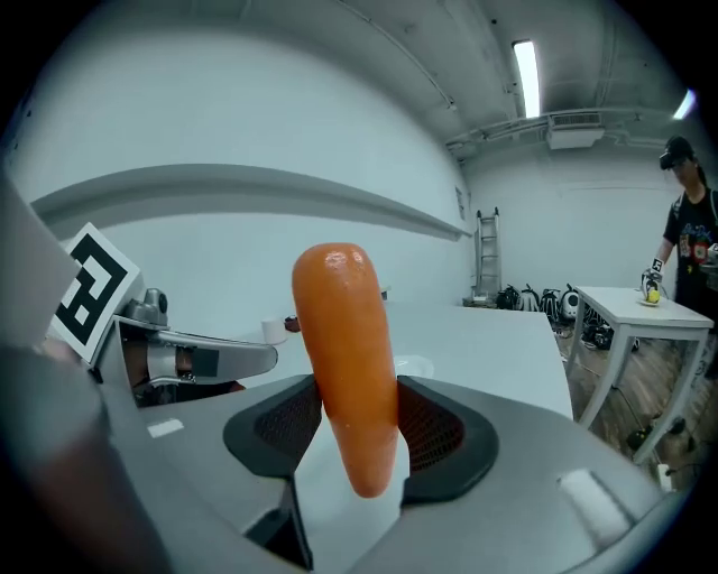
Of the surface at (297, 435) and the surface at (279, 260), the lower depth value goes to the surface at (297, 435).
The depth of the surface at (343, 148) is 0.864 meters.
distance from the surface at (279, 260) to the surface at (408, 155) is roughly 1.557 meters
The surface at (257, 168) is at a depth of 0.571 meters.
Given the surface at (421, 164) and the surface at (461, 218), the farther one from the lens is the surface at (461, 218).
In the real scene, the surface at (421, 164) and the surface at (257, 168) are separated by 1.671 meters, point to point.
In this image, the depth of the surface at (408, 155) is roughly 1.365 meters.
